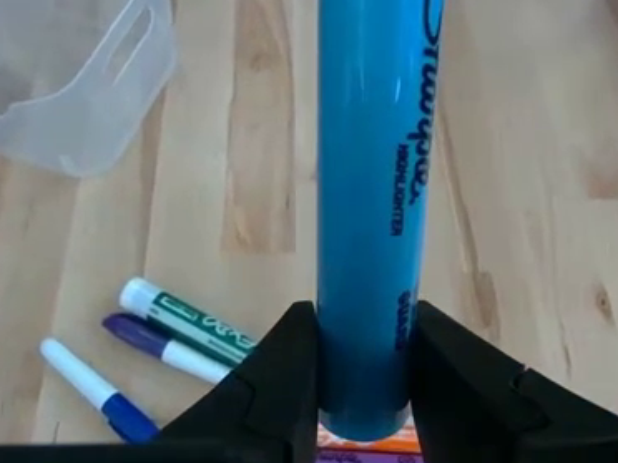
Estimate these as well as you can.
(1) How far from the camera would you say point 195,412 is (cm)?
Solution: 6.4 centimeters
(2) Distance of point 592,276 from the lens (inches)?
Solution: 12.0 inches
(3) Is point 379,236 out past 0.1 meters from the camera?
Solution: no
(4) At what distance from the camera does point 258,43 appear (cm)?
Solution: 38.8 centimeters
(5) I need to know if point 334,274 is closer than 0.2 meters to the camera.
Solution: yes
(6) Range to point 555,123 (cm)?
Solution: 35.5 centimeters
